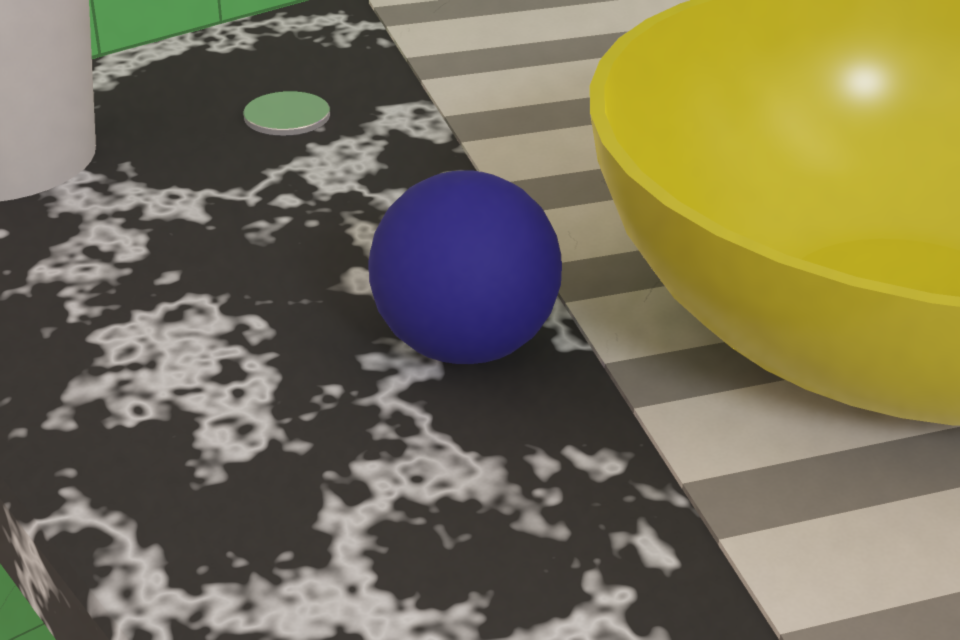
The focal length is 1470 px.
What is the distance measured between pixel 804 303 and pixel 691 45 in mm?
110

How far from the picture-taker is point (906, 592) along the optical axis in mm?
253

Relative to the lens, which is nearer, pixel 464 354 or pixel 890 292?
pixel 890 292

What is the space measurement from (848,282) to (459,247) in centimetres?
7.8

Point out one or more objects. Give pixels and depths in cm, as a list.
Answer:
- ball [465,267]: 28.4 cm

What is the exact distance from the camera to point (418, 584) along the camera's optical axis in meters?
0.256

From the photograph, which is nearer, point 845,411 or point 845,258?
point 845,411

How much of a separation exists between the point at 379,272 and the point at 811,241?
0.108m

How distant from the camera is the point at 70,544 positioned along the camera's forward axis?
0.263 meters

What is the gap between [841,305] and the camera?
243 millimetres

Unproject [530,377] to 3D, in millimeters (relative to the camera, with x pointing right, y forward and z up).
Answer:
(10, 306, -12)

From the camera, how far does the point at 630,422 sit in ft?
0.964

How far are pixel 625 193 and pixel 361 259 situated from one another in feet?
0.289

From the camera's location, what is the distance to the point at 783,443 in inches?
11.28

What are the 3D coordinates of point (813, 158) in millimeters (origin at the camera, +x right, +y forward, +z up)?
(80, 354, 39)

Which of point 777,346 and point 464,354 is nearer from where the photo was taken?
point 777,346

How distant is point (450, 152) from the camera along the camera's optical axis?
0.388m

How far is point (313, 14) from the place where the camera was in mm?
463
